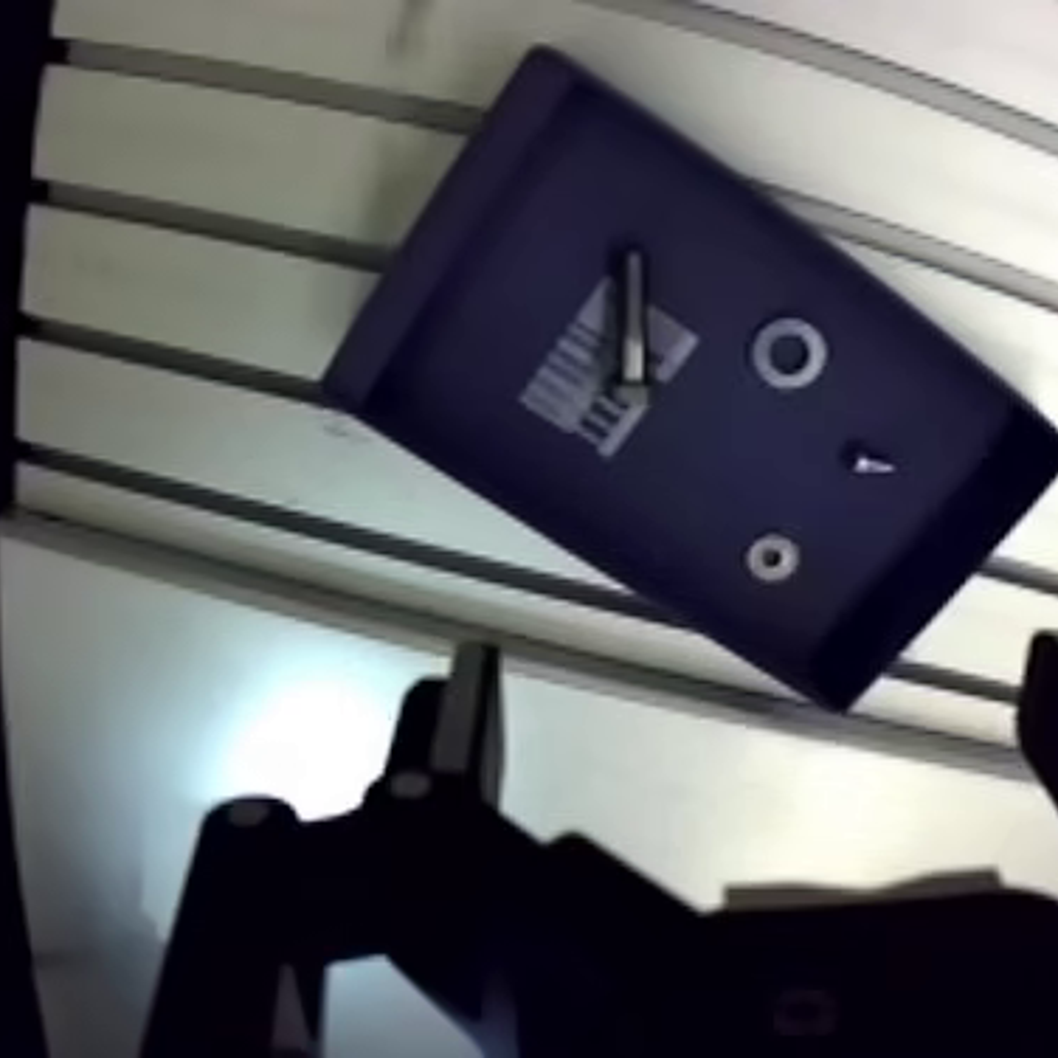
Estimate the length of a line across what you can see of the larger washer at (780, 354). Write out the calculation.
Physical size ≈ 2.4 cm
Edge pixels: (752, 354), (828, 354)
Size in the image = 828 - 752 = 76 px
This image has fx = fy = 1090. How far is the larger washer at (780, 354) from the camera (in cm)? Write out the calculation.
Depth = focal length * physical size / size in the image = 1090 * 2.4 / 76 = 34.4 cm
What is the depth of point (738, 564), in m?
0.37
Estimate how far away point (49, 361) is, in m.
0.35
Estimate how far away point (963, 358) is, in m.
0.33
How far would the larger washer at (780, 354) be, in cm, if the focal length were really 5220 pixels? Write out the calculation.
Depth = focal length * physical size / size in the image = 5220 * 2.4 / 76 = 164.8 cm
